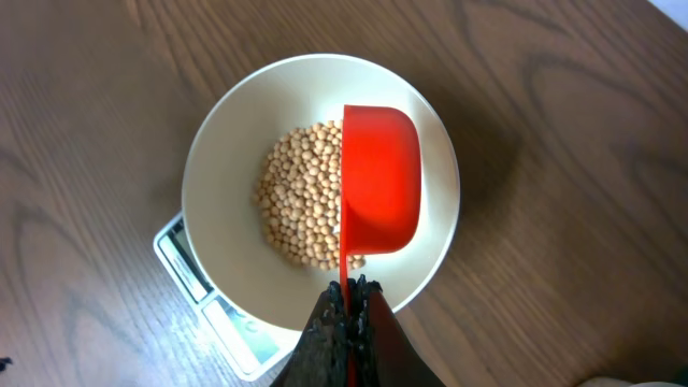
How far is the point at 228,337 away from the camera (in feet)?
0.953

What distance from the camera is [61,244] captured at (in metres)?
0.341

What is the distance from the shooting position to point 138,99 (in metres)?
0.349

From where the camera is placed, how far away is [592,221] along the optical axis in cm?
27.5

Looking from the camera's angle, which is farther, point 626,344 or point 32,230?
point 32,230

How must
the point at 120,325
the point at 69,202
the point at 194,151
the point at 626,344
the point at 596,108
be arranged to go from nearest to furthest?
the point at 194,151 < the point at 626,344 < the point at 596,108 < the point at 120,325 < the point at 69,202

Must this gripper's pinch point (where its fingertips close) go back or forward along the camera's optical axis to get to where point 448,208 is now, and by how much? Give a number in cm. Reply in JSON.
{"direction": "forward", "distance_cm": 9.8}

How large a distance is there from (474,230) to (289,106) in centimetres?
17.8

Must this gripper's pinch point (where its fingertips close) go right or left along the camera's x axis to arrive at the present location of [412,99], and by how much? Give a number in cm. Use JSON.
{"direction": "right", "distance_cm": 4.3}

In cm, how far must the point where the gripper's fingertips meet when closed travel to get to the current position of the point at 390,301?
10.8

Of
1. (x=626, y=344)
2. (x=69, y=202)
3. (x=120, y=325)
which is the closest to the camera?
(x=626, y=344)

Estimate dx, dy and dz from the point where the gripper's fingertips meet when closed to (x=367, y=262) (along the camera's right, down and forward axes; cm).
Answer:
(2.0, 1.7, 16.2)

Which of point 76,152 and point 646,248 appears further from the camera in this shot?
point 76,152

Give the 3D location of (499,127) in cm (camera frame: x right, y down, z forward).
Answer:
(13.4, -5.5, 29.4)

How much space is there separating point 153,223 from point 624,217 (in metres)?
0.405

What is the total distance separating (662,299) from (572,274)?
0.064m

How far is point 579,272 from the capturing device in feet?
0.892

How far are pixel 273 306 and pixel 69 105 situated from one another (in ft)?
1.063

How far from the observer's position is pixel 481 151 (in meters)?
0.294

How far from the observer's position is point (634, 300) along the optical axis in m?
0.264

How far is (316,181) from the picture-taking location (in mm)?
263

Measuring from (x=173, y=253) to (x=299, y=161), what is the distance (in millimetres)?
144

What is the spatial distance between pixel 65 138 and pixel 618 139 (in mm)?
515

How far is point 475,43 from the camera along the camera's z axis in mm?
306

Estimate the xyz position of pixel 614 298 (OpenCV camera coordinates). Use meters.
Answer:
(0.211, 0.082, 0.266)

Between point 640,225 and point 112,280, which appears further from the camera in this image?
point 112,280

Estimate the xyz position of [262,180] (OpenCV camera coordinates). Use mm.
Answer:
(-60, -9, 271)
